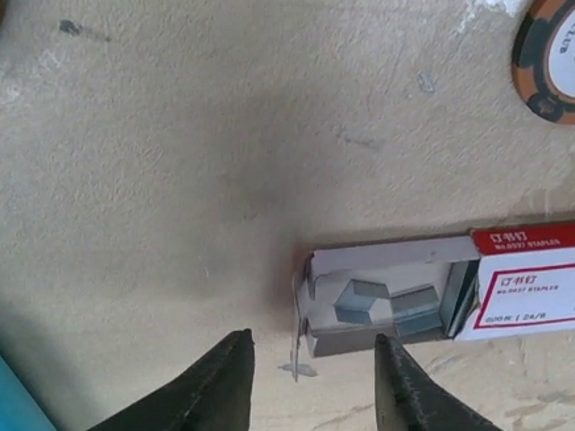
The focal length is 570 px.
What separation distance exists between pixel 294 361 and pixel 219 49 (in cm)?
10.9

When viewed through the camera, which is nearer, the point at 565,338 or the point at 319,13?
the point at 319,13

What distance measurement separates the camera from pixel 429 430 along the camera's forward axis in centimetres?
7.9

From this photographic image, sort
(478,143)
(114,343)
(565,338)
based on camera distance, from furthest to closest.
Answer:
(565,338), (114,343), (478,143)

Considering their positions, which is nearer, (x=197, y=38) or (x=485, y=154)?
(x=197, y=38)

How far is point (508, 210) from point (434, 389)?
73 mm

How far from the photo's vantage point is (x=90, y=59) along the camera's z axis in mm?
113

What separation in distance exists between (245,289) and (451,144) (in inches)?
2.70

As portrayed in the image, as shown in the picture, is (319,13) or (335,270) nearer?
(319,13)

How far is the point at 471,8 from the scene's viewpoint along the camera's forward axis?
0.11 metres

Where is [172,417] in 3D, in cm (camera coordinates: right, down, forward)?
(-1.8, 3.1, 8.8)

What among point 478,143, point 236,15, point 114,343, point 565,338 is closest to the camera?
point 236,15

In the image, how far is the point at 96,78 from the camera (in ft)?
0.38

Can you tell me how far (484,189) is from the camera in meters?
0.15

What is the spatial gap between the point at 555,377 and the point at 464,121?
5.54 inches

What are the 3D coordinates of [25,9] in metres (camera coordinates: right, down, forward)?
(-0.045, -0.036, 0.106)

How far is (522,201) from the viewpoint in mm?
151

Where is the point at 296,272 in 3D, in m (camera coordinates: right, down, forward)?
(0.003, 0.016, 0.158)

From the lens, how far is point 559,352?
20.5 cm

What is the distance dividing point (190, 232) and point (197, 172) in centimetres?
1.9

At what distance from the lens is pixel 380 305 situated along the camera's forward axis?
169 millimetres

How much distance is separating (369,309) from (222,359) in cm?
6.6

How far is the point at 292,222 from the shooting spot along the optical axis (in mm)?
146
